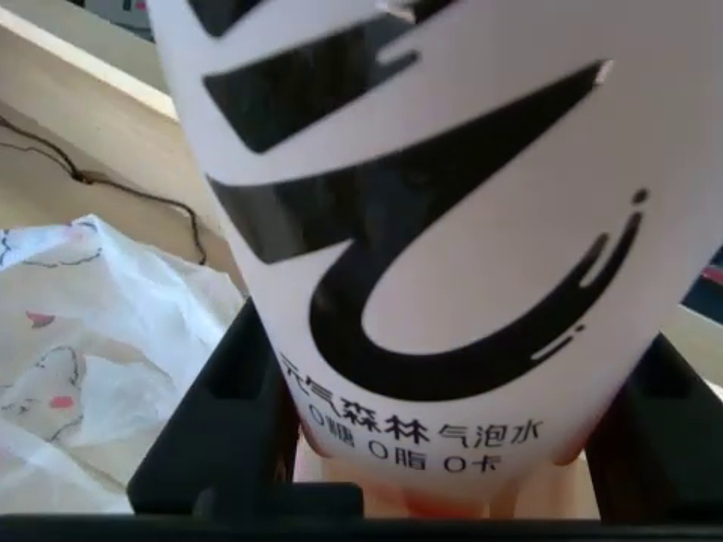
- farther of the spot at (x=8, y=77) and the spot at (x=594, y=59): the spot at (x=8, y=77)
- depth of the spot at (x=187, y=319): 33 cm
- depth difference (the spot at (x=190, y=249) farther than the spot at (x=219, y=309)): 23 cm
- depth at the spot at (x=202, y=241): 58 cm
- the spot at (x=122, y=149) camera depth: 63 cm
